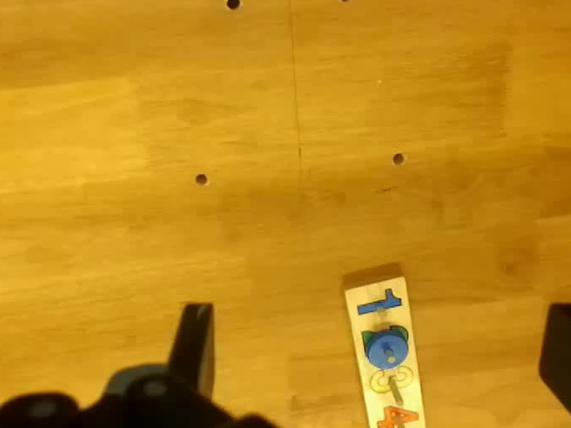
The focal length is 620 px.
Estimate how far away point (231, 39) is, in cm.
45.3
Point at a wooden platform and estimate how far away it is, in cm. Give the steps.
Pixel: (380, 399)
Opposite edges: (359, 372), (417, 362)
Apparent span = √((417 − 359)² + (372 − 362)²) = 59 px
Real span ≈ 5.5 cm
Depth = focal length × real span ÷ apparent span = 620 × 5.5 ÷ 59 = 57.8 cm
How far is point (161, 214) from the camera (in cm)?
50.3
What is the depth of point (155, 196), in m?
0.496
